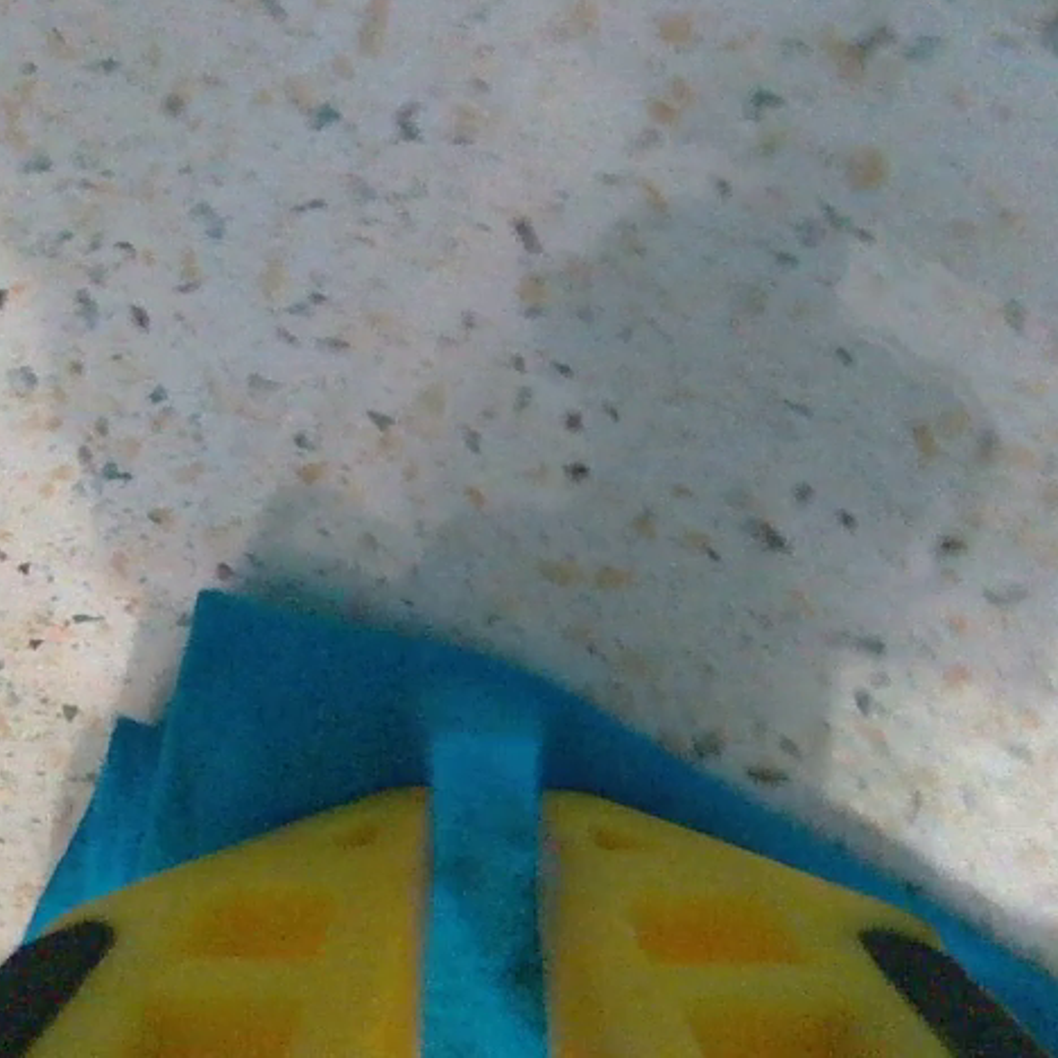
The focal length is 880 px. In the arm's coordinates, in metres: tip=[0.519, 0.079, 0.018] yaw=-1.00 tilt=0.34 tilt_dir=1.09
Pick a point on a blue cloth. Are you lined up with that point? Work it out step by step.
Blue cloth: pixel (297, 717)
Where the gripper would land: (482, 837)
Offset right in the picture ≈ -0.019 m
Offset up in the picture ≈ 0.013 m
Picture right, in the arm's axes = (cos(yaw), sin(yaw)) = (cos(-1.00), sin(-1.00)) = (0.540, -0.841)
Picture up, in the arm's axes = (-sin(yaw), cos(yaw)) = (0.841, 0.540)
Move = offset right · picture right + offset up · picture up = -0.019 · (0.540, -0.841) + 0.013 · (0.841, 0.540) = (0.001, 0.023) m
Target = tip + move = (0.519, 0.079) + (0.001, 0.023) = (0.520, 0.102) m
Length of the move = √(0.001² + 0.023²) = 0.023 m
Lined up (within 0.02 m)? 0.023 ≥ 0.02, so no
